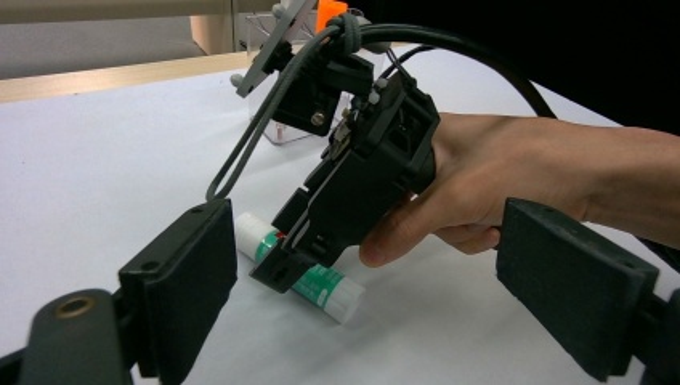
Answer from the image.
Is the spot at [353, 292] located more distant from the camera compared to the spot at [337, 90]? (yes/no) yes
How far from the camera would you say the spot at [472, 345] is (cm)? roughly 21.8 centimetres
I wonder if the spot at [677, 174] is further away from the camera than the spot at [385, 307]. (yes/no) no
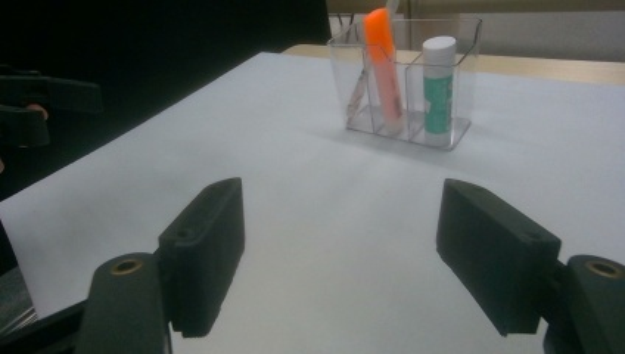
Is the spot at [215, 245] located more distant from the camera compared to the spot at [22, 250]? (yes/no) no
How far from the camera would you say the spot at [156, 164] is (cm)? roughly 41.3 centimetres
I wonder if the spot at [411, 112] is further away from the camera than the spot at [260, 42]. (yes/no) no
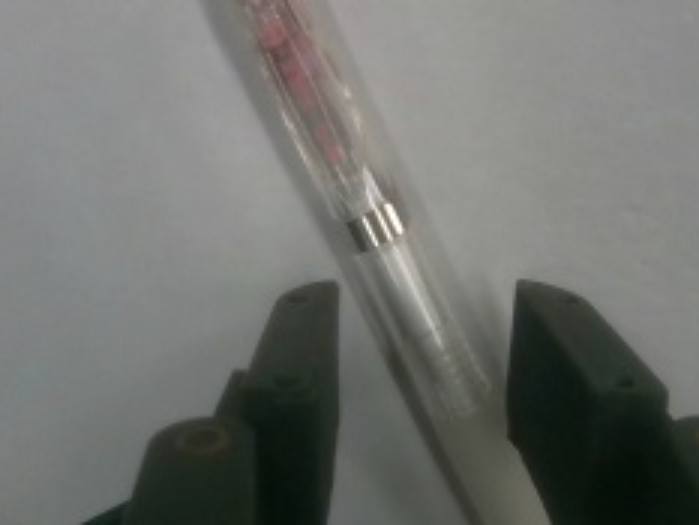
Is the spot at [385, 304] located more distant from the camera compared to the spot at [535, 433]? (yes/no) yes
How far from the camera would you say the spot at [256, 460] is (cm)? roughly 6.6 centimetres
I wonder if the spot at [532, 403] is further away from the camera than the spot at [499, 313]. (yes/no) no
